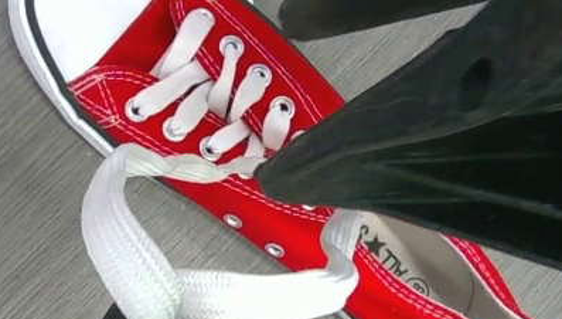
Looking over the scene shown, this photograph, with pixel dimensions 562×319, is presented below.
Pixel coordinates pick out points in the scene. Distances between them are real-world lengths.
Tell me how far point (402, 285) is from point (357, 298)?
19mm

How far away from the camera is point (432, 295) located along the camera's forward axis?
0.26 metres

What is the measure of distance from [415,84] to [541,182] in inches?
1.35

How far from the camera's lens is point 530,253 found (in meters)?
0.14

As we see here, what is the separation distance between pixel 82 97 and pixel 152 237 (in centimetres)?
7.6

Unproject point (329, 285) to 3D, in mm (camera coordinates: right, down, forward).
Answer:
(9, 24, 120)

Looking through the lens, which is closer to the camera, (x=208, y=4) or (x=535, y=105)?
(x=535, y=105)

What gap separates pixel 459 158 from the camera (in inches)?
5.32

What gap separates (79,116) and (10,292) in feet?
0.28

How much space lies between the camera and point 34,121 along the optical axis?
261mm

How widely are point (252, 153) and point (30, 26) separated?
0.10 m

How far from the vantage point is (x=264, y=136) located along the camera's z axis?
0.822ft

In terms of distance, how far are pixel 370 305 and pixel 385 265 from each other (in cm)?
1.7

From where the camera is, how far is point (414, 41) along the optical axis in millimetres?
325

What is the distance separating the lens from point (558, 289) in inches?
13.35

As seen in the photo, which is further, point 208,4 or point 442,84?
point 208,4

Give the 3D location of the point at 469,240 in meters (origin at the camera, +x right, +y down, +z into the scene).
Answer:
(0.043, 0.019, 0.153)

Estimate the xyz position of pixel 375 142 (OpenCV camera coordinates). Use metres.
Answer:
(0.017, -0.003, 0.124)

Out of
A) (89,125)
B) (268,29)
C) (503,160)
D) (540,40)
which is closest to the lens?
(540,40)

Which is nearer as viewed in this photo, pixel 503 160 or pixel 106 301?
pixel 503 160

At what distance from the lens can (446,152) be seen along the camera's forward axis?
0.442ft

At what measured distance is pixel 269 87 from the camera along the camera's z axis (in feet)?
0.82

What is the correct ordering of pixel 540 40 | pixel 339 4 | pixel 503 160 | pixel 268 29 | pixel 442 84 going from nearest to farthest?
1. pixel 540 40
2. pixel 442 84
3. pixel 503 160
4. pixel 339 4
5. pixel 268 29
